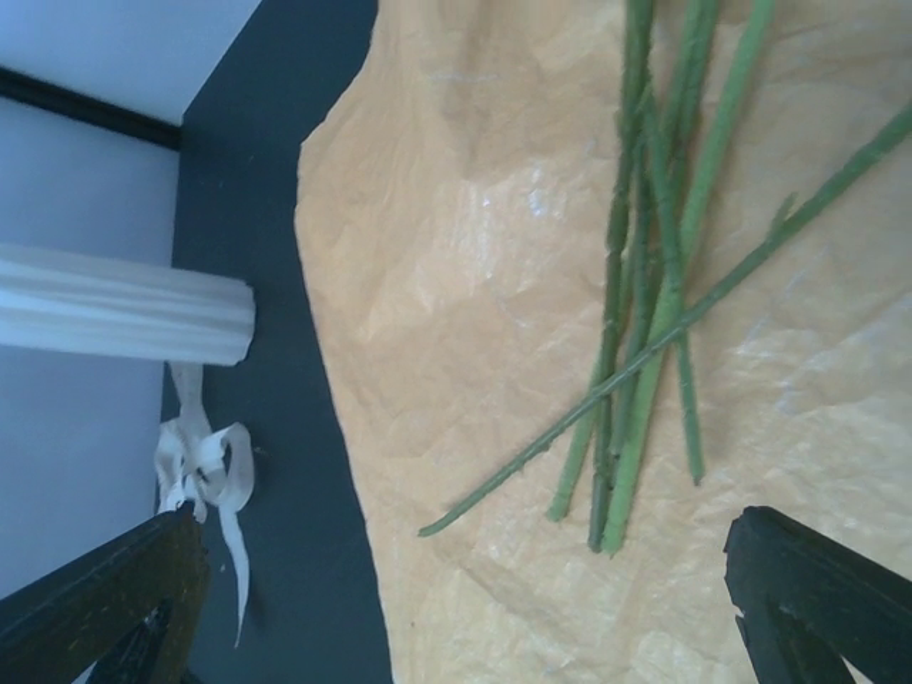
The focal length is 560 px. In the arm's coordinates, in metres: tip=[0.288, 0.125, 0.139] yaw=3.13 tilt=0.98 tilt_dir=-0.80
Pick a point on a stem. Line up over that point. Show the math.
Stem: pixel (818, 203)
Going straight down, the gripper lands at: (754, 493)
Offset right in the image ≈ 0.033 m
Offset up in the image ≈ 0.083 m
Image right, in the arm's axes = (cos(yaw), sin(yaw)) = (cos(3.13), sin(3.13)) = (-1.000, 0.012)
Image up, in the arm's axes = (-sin(yaw), cos(yaw)) = (-0.012, -1.000)
Move = offset right · image right + offset up · image up = 0.033 · (-1.000, 0.012) + 0.083 · (-0.012, -1.000) = (-0.034, -0.083) m
Goal = tip + move = (0.288, 0.125) + (-0.034, -0.083) = (0.254, 0.042) m
Length of the move = √((-0.034)² + (-0.083)²) = 0.090 m
Lined up before moving (within 0.02 m)? 0.090 ≥ 0.02, so no
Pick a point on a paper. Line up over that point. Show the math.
Paper: pixel (458, 174)
Going straight down, the gripper lands at: (754, 493)
Offset right in the image ≈ -0.116 m
Offset up in the image ≈ 0.148 m
Image right, in the arm's axes = (cos(yaw), sin(yaw)) = (cos(3.13), sin(3.13)) = (-1.000, 0.012)
Image up, in the arm's axes = (-sin(yaw), cos(yaw)) = (-0.012, -1.000)
Move = offset right · image right + offset up · image up = -0.116 · (-1.000, 0.012) + 0.148 · (-0.012, -1.000) = (0.114, -0.149) m
Goal = tip + move = (0.288, 0.125) + (0.114, -0.149) = (0.402, -0.024) m
Length of the move = √(0.114² + (-0.149)²) = 0.188 m
Lined up before moving (within 0.02 m)? 0.188 ≥ 0.02, so no
